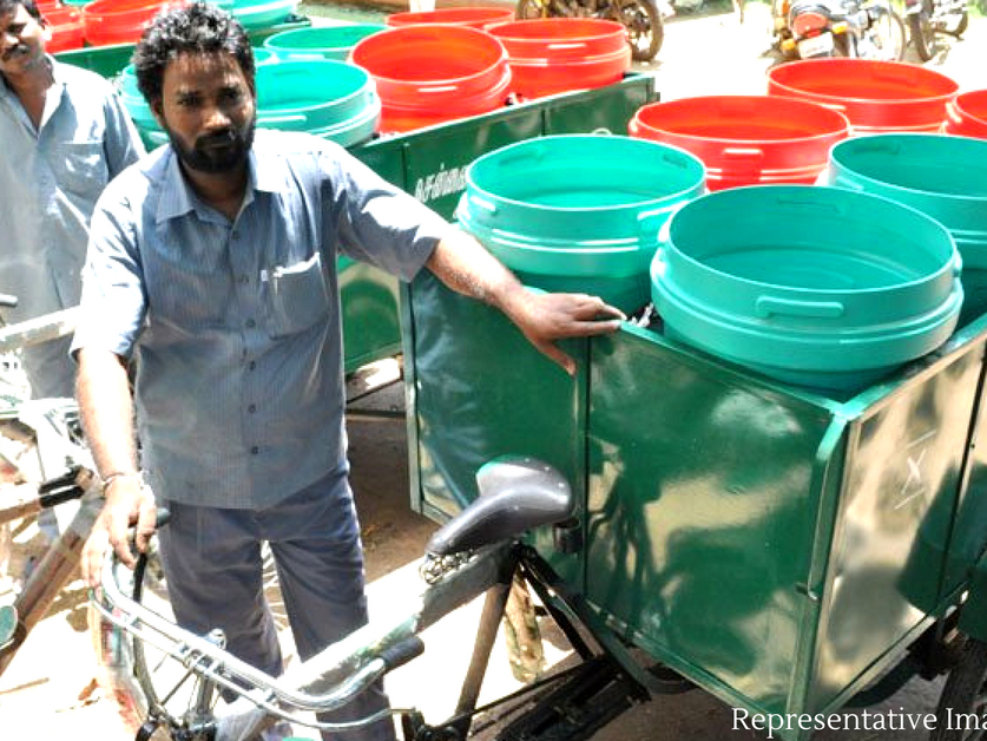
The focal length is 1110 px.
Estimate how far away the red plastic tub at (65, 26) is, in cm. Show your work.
Opposite edges: (60, 6), (68, 51)
Real span ≈ 23.3 cm
Span in the image = √((68 - 60)² + (51 - 6)²) = 46 px
Depth = focal length · real span / span in the image = 1110 · 23.3 / 46 = 562.2 cm
